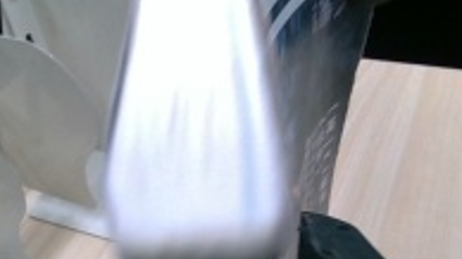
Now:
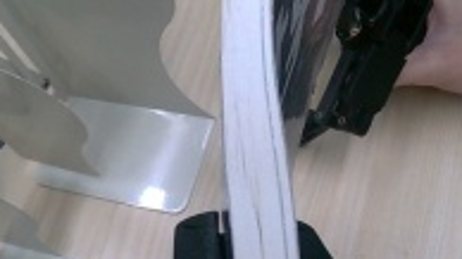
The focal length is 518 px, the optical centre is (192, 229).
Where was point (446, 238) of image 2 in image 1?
out of view
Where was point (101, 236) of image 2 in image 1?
out of view
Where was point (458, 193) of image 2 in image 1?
out of view
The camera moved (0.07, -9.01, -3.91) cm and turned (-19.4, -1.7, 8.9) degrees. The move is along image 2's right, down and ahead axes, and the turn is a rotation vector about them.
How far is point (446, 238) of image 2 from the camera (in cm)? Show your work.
Match in image 1: out of view, so can't triangulate
Depth ≈ 33.8 cm
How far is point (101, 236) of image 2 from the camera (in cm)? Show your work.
Match in image 1: out of view, so can't triangulate
Depth ≈ 39.8 cm
